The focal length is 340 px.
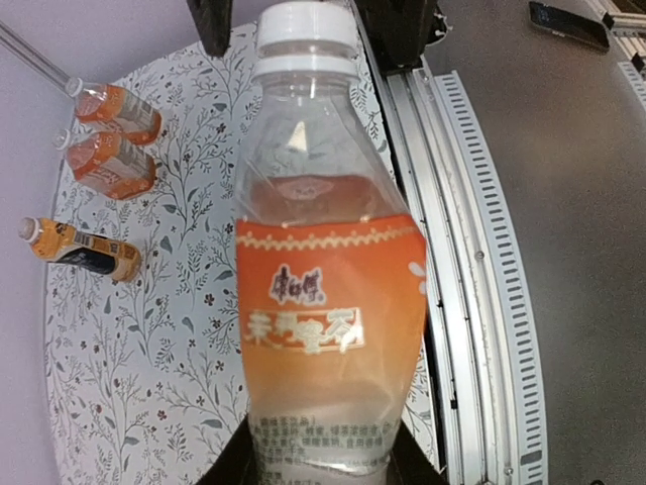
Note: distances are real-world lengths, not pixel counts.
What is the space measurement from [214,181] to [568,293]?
523 mm

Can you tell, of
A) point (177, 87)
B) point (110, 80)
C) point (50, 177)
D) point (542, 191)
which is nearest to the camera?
point (542, 191)

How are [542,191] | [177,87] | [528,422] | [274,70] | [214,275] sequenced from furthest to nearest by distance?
[177,87], [214,275], [542,191], [528,422], [274,70]

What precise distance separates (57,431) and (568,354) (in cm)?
87.3

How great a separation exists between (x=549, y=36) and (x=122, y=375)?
92.5 centimetres

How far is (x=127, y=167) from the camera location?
470 mm

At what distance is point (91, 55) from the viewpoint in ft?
2.095

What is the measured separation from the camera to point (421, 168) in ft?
1.432

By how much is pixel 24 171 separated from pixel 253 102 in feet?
1.808

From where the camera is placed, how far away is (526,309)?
35.8cm

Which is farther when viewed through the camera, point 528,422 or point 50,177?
point 50,177

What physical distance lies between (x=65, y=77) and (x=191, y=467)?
93.3 centimetres

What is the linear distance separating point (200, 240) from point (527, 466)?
54.2cm

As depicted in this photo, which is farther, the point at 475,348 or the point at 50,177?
the point at 50,177

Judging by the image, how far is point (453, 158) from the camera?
1.410 ft

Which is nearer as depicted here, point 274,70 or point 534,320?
point 274,70

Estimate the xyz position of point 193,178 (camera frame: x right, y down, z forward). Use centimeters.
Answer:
(-20.4, -9.6, 52.3)

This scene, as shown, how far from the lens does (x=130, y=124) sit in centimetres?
50.0

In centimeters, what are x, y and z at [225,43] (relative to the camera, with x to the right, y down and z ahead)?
(-2.6, -5.4, 8.4)

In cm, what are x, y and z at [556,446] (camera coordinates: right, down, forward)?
(29.1, 25.6, 30.0)

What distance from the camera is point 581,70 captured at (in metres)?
0.414

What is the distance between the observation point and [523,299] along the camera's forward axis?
14.27 inches

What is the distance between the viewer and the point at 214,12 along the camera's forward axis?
0.076m
